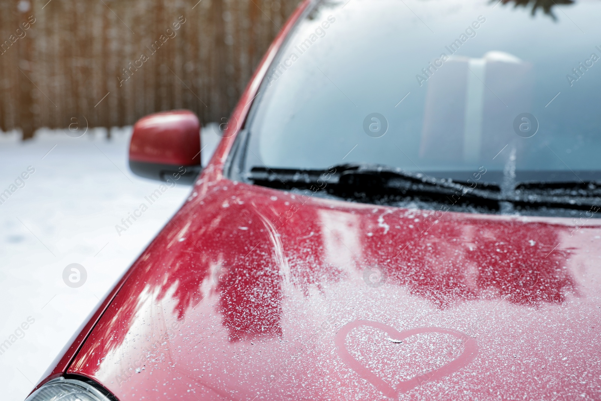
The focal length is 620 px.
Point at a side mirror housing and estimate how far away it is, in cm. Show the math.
Location: (166, 146)
Edges: (129, 167), (200, 128)
Size in the image = √((200 − 129)² + (167 − 128)²) = 81 px
Actual size ≈ 24.4 cm
Depth = focal length × actual size ÷ size in the image = 620 × 24.4 ÷ 81 = 186.8 cm
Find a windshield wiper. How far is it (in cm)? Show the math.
Location: (377, 183)
Edges: (247, 174), (499, 192)
Size in the image = √((499 − 247)² + (192 − 174)²) = 253 px
Actual size ≈ 63.0 cm
Depth = focal length × actual size ÷ size in the image = 620 × 63.0 ÷ 253 = 154.4 cm
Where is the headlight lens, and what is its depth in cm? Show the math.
Location: (67, 391)
Edges: (27, 397), (109, 398)
Size in the image = √((109 − 27)² + (398 − 397)²) = 82 px
Actual size ≈ 14.8 cm
Depth = focal length × actual size ÷ size in the image = 620 × 14.8 ÷ 82 = 111.9 cm
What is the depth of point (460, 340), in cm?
111.4
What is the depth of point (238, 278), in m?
1.282
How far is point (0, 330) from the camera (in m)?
2.465
